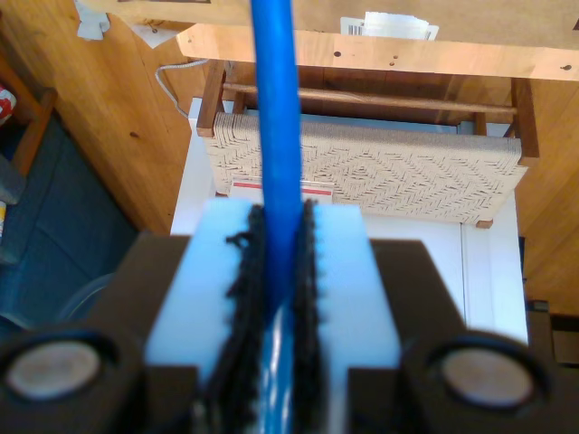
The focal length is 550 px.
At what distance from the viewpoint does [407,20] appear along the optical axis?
44.2 cm

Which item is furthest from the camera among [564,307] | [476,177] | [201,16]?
[564,307]

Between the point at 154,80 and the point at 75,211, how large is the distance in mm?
752

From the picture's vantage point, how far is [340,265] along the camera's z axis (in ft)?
0.288

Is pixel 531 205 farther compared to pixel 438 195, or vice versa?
pixel 531 205

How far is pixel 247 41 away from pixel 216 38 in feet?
0.112

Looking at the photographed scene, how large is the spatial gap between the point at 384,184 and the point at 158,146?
102.9cm

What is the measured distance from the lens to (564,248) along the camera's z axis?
2.529 metres

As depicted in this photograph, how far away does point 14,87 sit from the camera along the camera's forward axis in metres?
1.740

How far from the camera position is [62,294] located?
2251 millimetres

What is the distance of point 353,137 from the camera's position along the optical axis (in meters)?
1.410

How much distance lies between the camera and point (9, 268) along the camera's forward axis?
191.9 cm

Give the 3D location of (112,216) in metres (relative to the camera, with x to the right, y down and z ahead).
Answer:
(-0.880, 0.007, 2.657)

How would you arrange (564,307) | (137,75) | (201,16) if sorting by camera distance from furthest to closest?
(564,307)
(137,75)
(201,16)

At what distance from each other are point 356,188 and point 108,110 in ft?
3.268

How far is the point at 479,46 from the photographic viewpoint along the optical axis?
0.588 metres

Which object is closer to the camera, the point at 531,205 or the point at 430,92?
the point at 430,92

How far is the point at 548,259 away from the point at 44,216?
7.286 ft

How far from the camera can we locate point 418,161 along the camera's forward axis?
1437 mm

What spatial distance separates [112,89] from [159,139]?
0.999 feet

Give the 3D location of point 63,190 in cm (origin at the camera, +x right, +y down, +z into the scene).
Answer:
(-90.6, -9.7, 216.6)

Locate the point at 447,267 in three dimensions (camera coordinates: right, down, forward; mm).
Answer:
(451, 155, 1647)

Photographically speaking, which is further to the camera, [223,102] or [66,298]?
[66,298]
